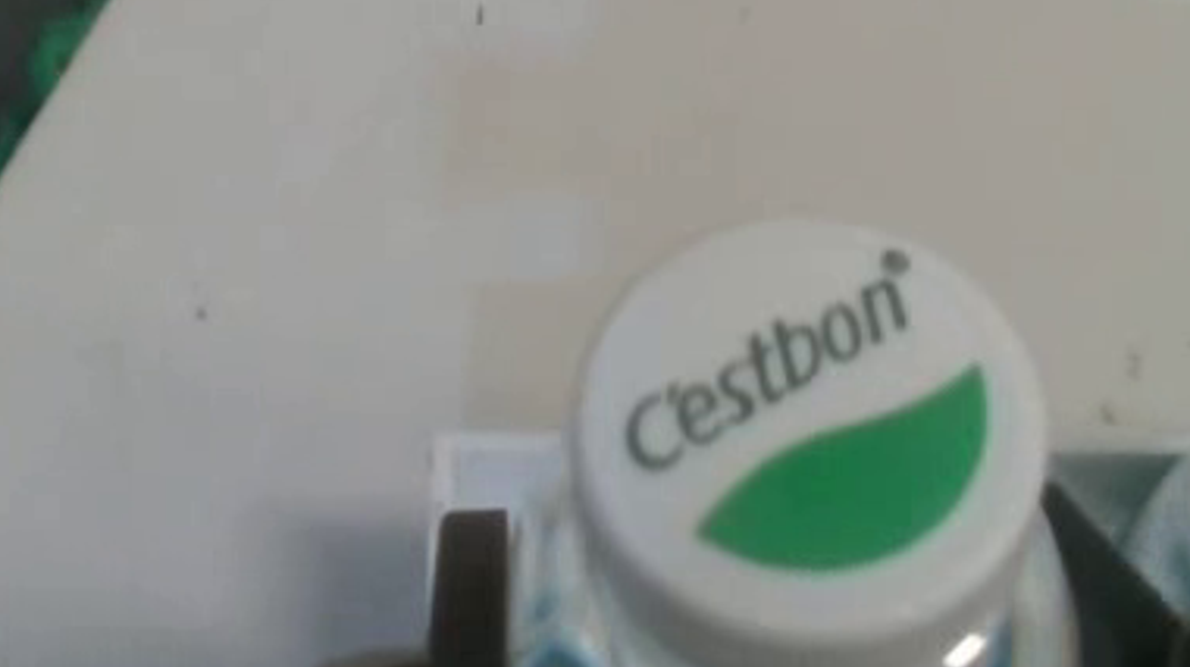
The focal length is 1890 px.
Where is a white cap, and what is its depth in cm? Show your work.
Position in the image: (809, 408)
Opposite edges: (574, 458), (1044, 458)
Span in pixels = 1044 - 574 = 470 px
Physical span ≈ 3.5 cm
Distance from the camera = focal length · physical span / span in pixels = 1890 · 3.5 / 470 = 14.1 cm
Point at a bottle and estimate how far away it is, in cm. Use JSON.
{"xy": [790, 612], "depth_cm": 13.7}
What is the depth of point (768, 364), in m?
0.15
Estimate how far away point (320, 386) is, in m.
0.44
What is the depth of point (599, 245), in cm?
45.4
